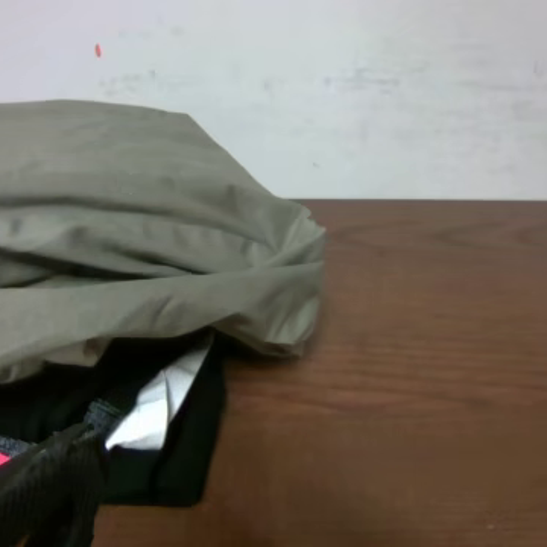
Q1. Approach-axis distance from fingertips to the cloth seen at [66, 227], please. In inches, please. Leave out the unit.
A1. 4.7

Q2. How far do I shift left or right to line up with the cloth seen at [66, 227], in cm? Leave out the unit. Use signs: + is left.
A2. 11.4

